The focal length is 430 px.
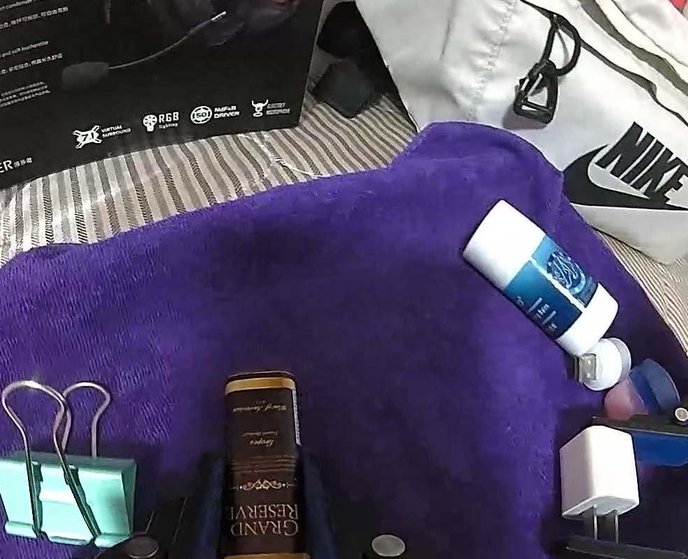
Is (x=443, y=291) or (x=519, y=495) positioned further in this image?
(x=443, y=291)

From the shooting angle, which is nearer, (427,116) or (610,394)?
(610,394)

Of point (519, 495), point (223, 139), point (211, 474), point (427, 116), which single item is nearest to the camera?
point (211, 474)

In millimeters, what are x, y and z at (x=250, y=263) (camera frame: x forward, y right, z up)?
(155, -34, 6)

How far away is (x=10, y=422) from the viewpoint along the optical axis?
0.328 ft

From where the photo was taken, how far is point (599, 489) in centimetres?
11.9

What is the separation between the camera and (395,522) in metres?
0.12

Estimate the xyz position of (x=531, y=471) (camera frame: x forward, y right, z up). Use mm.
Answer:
(146, 78, -71)

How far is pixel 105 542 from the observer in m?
0.09

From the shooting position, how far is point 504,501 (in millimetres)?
135

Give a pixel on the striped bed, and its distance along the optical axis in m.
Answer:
(102,179), 0.194 m

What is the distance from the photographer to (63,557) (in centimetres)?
8.4

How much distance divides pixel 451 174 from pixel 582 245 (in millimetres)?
88

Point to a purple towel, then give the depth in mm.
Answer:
(339, 305), 169 mm

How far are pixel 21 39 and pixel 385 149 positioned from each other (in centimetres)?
22.0

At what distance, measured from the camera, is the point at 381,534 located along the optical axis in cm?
7.8

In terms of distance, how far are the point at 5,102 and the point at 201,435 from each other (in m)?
0.18

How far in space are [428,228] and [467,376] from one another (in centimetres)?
7.3

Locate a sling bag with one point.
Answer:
[534,33]

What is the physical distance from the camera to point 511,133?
0.753 feet
